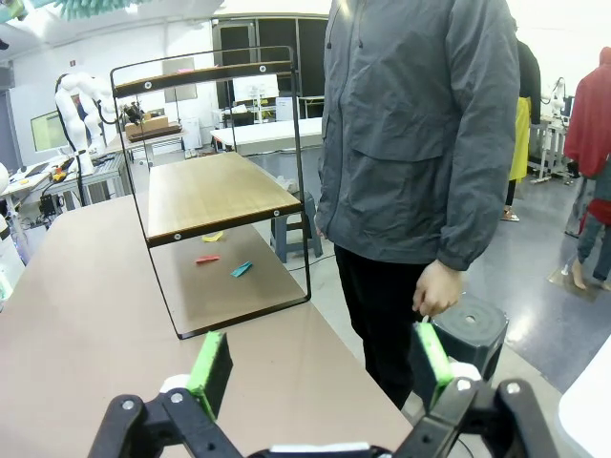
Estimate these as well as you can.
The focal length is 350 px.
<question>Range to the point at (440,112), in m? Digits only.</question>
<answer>0.51</answer>
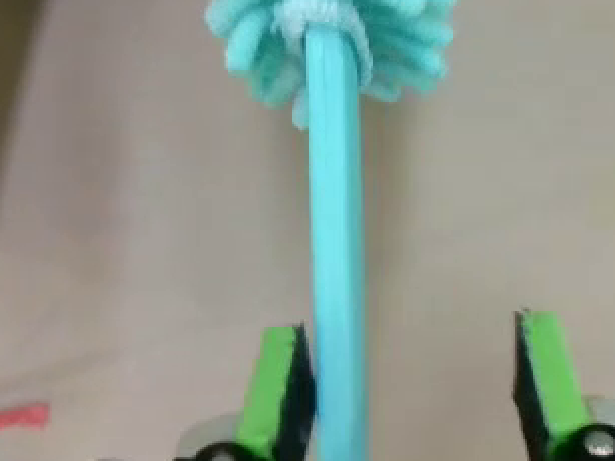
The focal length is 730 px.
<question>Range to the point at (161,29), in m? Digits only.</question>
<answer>0.45</answer>
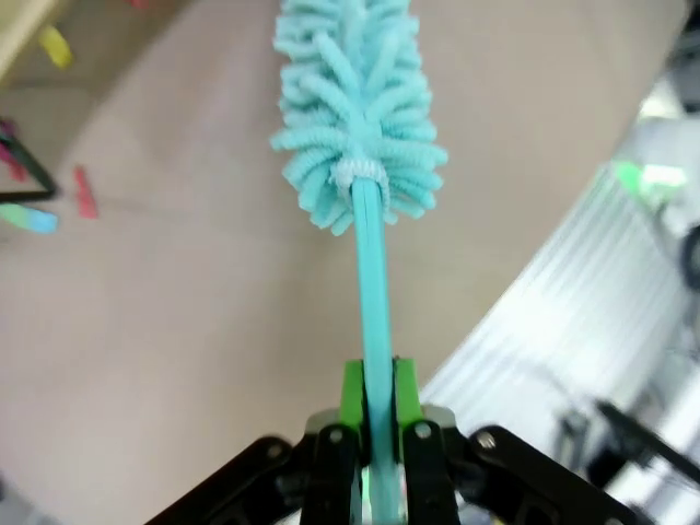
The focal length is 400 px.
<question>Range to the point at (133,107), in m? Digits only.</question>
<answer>0.30</answer>
